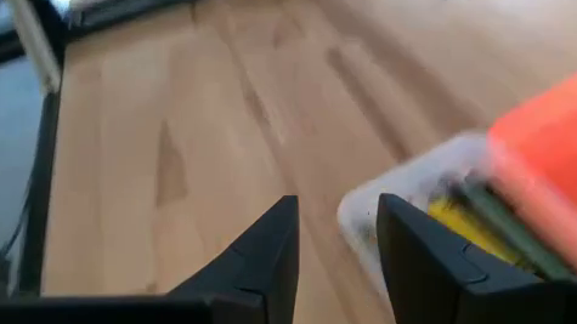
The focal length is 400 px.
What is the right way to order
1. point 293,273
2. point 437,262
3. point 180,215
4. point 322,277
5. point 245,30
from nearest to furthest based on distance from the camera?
point 437,262 → point 293,273 → point 322,277 → point 180,215 → point 245,30

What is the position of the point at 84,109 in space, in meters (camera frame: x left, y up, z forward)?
(0.241, 0.062, 0.465)

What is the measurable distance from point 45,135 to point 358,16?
1.300ft

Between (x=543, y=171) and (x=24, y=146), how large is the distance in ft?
1.692

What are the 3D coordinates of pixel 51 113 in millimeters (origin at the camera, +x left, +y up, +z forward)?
(284, 59, 473)

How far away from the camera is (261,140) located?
0.383 meters

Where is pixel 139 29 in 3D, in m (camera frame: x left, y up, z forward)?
(0.216, 0.192, 0.562)

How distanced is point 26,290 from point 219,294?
1.121ft

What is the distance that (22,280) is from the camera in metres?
0.323

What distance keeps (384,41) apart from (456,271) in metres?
0.420

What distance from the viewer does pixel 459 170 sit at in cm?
31.4

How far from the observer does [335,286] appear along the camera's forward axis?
28.0cm

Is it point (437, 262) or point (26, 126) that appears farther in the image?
point (26, 126)

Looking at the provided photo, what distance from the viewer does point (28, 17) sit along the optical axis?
0.495 metres

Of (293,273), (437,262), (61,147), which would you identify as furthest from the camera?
(61,147)

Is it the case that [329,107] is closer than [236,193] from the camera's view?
No

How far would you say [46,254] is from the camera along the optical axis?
0.345 meters

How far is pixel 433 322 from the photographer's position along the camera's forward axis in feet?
0.226

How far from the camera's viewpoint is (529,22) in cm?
41.8

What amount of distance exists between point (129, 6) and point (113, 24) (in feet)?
0.122

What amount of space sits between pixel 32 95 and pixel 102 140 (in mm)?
161

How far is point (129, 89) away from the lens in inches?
18.69

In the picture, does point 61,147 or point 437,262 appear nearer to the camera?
point 437,262
